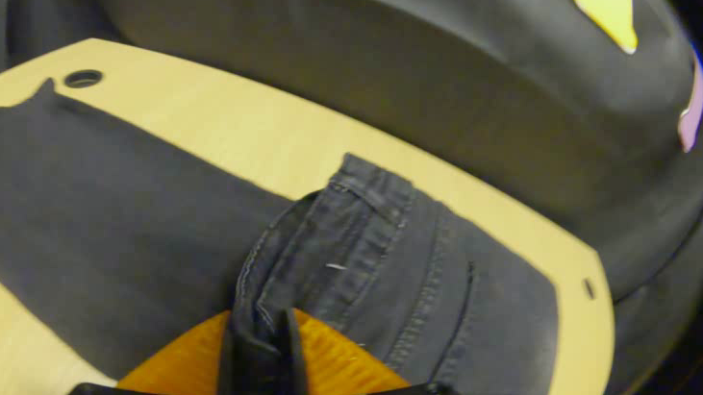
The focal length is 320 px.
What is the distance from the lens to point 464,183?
43.8 cm

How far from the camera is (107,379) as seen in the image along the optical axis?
0.09 meters

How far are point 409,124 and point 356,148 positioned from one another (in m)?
0.10

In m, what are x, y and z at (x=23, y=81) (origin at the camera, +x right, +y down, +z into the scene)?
(-0.414, -0.185, 0.198)

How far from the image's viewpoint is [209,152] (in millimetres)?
255

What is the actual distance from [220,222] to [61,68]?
1.260 ft

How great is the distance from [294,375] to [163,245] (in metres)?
0.13

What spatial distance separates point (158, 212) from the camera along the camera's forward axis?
170 millimetres

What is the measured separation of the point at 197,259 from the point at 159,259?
0.077 feet

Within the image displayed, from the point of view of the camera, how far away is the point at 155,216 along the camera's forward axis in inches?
6.59

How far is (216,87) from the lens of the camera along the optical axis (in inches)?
13.80

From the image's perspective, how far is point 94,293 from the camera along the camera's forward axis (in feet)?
0.38

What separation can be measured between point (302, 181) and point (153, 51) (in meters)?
0.35

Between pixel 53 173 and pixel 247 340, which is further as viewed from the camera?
pixel 53 173

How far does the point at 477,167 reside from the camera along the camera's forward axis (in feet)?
1.49

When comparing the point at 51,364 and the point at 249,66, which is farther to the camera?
the point at 249,66

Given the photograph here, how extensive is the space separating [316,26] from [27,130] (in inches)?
13.68

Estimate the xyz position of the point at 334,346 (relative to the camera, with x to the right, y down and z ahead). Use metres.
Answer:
(-0.003, 0.064, 0.106)

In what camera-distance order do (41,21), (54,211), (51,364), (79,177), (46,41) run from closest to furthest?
(51,364) < (54,211) < (79,177) < (41,21) < (46,41)

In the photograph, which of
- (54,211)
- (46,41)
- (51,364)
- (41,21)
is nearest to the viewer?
(51,364)

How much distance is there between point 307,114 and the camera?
0.38m

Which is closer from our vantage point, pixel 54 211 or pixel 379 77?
pixel 54 211

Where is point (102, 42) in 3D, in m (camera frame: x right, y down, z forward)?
(-0.391, -0.306, 0.325)
